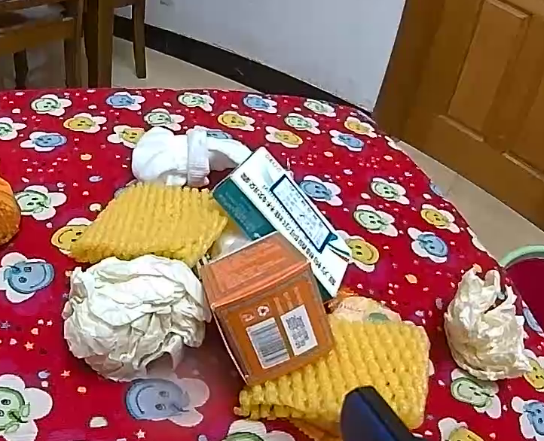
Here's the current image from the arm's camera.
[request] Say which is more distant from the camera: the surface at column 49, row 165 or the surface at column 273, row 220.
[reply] surface at column 49, row 165
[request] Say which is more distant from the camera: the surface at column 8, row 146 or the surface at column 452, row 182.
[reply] surface at column 452, row 182
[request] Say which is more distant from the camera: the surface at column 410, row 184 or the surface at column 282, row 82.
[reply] surface at column 282, row 82
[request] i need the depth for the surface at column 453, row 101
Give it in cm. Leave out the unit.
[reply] 177.4
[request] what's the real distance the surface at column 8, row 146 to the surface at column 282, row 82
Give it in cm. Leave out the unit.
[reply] 171.4
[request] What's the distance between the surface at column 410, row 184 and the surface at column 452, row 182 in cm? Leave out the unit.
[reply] 150.4
